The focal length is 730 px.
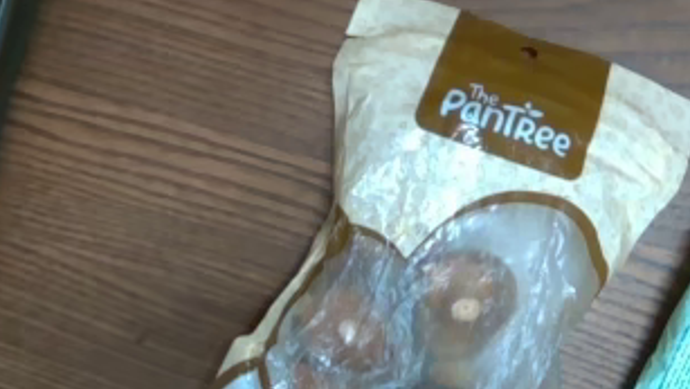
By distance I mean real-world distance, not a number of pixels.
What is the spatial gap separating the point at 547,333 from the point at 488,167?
6.8 centimetres

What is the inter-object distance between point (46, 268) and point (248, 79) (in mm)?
121

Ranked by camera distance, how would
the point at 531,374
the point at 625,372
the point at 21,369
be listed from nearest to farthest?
the point at 531,374, the point at 625,372, the point at 21,369

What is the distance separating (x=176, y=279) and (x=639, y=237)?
201 mm

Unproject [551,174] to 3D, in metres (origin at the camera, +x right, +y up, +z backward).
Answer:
(0.080, 0.008, -0.280)

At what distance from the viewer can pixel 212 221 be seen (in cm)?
32.2

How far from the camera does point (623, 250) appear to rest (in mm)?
290

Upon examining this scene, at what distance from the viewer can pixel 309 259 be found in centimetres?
29.8

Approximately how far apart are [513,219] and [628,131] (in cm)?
6.3

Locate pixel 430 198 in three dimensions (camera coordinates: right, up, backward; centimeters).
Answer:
(3.4, -0.2, -28.4)

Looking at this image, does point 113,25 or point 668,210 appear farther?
point 113,25

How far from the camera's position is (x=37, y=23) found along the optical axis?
0.340 meters

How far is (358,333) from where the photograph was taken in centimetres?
27.8

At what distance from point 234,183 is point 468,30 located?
0.395 ft

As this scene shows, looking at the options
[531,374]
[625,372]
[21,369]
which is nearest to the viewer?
[531,374]

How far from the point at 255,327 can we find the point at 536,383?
12.1 cm

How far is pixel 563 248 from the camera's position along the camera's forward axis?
0.912ft

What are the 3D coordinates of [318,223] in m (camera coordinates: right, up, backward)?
(-0.011, -0.013, -0.318)

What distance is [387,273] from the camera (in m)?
0.280

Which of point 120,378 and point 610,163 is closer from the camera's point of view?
point 610,163

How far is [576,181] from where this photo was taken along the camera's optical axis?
0.919ft

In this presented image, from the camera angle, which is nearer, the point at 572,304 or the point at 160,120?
the point at 572,304

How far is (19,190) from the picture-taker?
1.084 ft
